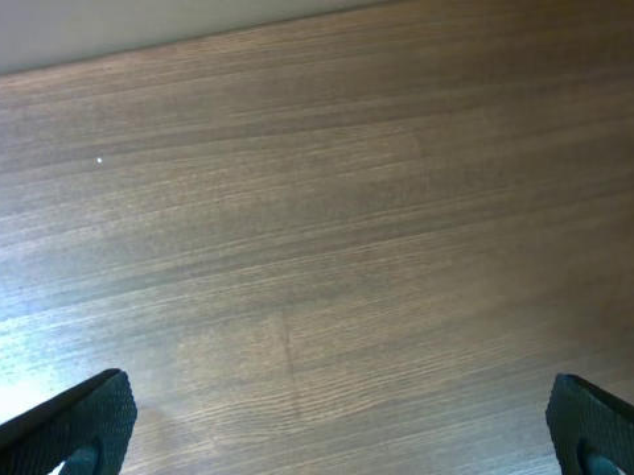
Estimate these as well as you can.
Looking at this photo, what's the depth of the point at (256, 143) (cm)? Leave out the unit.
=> 41.8
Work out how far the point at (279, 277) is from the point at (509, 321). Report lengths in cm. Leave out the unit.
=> 21.7
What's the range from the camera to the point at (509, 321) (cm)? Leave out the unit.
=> 38.9
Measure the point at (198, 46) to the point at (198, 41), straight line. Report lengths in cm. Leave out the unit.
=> 0.6
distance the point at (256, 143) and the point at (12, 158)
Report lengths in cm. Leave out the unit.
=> 22.4
